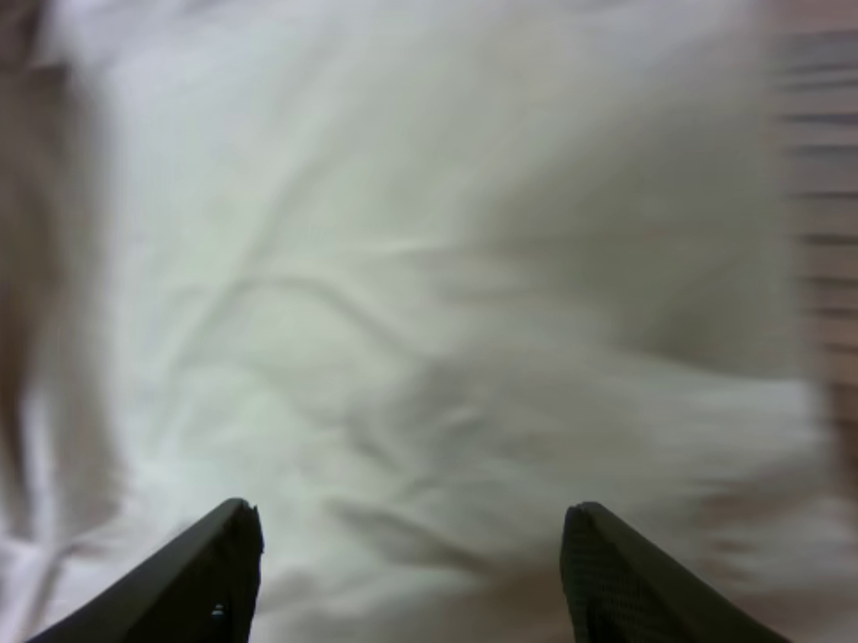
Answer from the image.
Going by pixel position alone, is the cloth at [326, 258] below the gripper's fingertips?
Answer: No.
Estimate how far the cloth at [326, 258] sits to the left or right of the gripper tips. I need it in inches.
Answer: 1.0 in to the left.
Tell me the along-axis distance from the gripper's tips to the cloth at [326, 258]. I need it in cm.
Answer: Around 9.6 cm.
